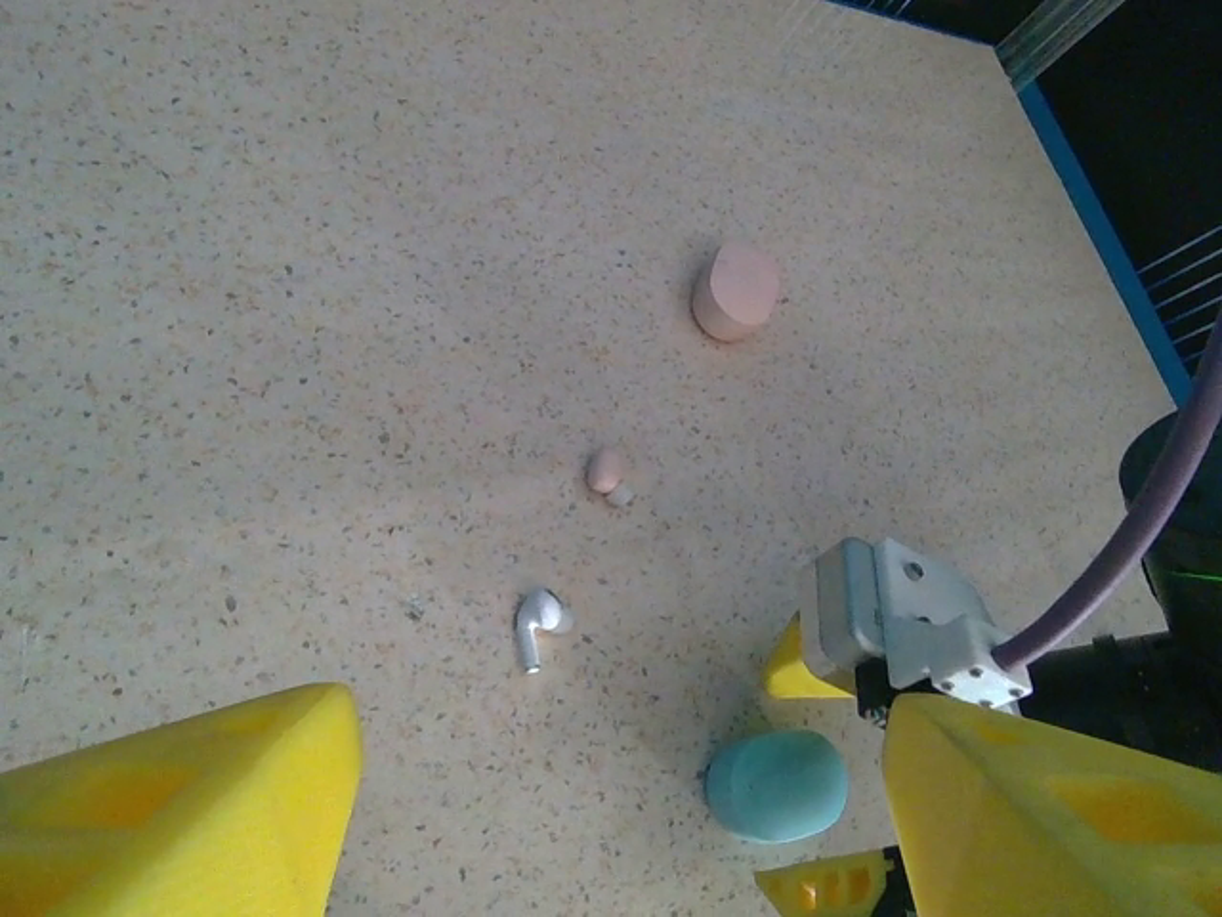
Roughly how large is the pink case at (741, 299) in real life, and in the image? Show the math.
True size ≈ 4.4 cm
Opposite edges: (706, 264), (764, 322)
Size in the image = √((764 − 706)² + (322 − 264)²) = 82 px
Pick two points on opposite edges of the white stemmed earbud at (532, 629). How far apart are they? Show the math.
True size ≈ 2.6 cm
Opposite edges: (518, 650), (556, 597)
Size in the image = √((556 − 518)² + (650 − 597)²) = 65 px
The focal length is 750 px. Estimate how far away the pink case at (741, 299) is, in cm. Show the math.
Distance from the camera = focal length × true size ÷ size in the image = 750 × 4.4 ÷ 82 = 40.2 cm
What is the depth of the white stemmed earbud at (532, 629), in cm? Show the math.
Distance from the camera = focal length × true size ÷ size in the image = 750 × 2.6 ÷ 65 = 30.0 cm
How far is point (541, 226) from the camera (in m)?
0.383
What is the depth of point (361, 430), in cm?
30.2
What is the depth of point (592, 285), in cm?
38.3
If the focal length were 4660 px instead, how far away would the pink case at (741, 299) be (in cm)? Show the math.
Distance from the camera = focal length × true size ÷ size in the image = 4660 × 4.4 ÷ 82 = 250.0 cm
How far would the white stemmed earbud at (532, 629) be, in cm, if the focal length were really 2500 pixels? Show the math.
Distance from the camera = focal length × true size ÷ size in the image = 2500 × 2.6 ÷ 65 = 100.0 cm
